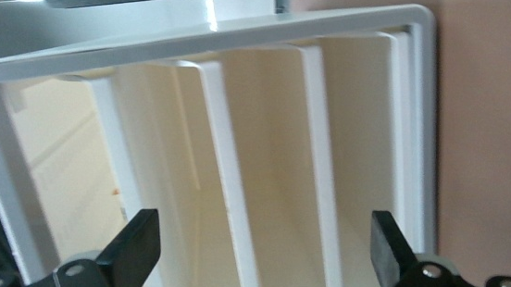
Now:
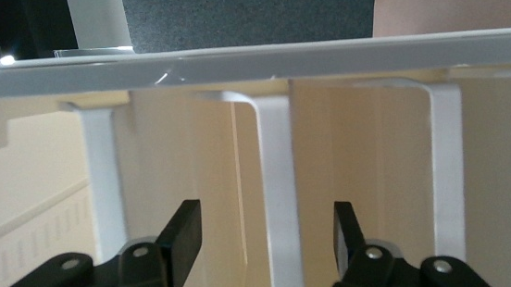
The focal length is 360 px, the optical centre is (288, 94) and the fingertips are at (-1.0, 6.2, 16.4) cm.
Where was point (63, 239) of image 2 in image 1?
[74, 160]
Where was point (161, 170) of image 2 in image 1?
[138, 114]
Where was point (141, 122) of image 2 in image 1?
[124, 82]
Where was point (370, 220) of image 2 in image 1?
[286, 142]
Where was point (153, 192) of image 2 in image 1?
[136, 128]
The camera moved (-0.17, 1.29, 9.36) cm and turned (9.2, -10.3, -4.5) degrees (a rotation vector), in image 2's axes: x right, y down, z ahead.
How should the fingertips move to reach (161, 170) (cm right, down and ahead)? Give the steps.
In image 1: (138, 114)
Lens distortion: small
Corrected for the turn = (138, 114) rotated by (-9.2, 10.3, 4.5) degrees = (204, 161)
Disparity in x = 204 - 161 = 43 px
Pixels from centre = 204 - 288 = -84 px
Depth = (focal length * move right - pixels from centre * move ahead) / disparity = (360 * (-0.17) - (-84) * 9.36) / 43 = (-61.2 - (-786.24)) / 43 = 725.04 / 43 = 16.9 cm
Right of the camera = (x - centre x) * depth / focal length = (161 - 288) * 16.9 / 360 = -6.0 cm
Down from the camera = (y - centre y) * depth / focal length = (170 - 94) * 16.9 / 360 = 3.6 cm
From the fingertips = (right, down, depth) - fingertips = (-6.0, 3.6, 16.9) - (-1.0, 6.2, 16.4) = (-5.0, -2.6, 0.5) cm
Would the fingertips close on that exact spot? no
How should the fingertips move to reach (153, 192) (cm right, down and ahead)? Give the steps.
In image 1: (136, 128)
Lens distortion: small
Corrected for the turn = (136, 128) rotated by (-9.2, 10.3, 4.5) degrees = (201, 175)
Disparity in x = 201 - 153 = 48 px
Pixels from centre = 201 - 288 = -87 px
Depth = (focal length * move right - pixels from centre * move ahead) / disparity = (360 * (-0.17) - (-87) * 9.36) / 48 = (-61.2 - (-814.32)) / 48 = 753.12 / 48 = 15.7 cm
Right of the camera = (x - centre x) * depth / focal length = (153 - 288) * 15.7 / 360 = -5.9 cm
Down from the camera = (y - centre y) * depth / focal length = (192 - 94) * 15.7 / 360 = 4.3 cm
From the fingertips = (right, down, depth) - fingertips = (-5.9, 4.3, 15.7) - (-1.0, 6.2, 16.4) = (-4.9, -1.9, -0.7) cm
Would the fingertips close on that exact spot? no
